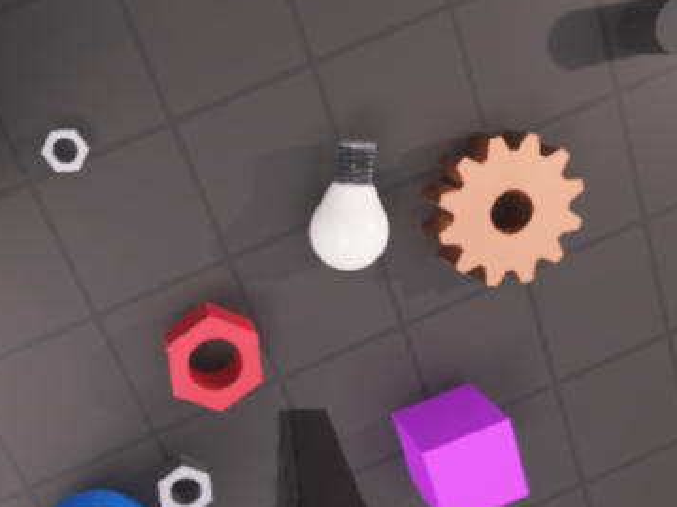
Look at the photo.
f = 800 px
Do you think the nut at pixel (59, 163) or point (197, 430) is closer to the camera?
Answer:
nut at pixel (59, 163)
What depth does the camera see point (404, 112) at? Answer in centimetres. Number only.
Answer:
29.5
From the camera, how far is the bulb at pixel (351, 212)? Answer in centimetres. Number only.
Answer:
27.4
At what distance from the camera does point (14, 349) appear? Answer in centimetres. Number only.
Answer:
27.7
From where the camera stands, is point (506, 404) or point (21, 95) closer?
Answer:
point (21, 95)
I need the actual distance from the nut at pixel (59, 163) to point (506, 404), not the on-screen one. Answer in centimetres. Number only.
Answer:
20.1
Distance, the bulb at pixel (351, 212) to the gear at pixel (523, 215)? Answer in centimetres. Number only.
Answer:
7.0
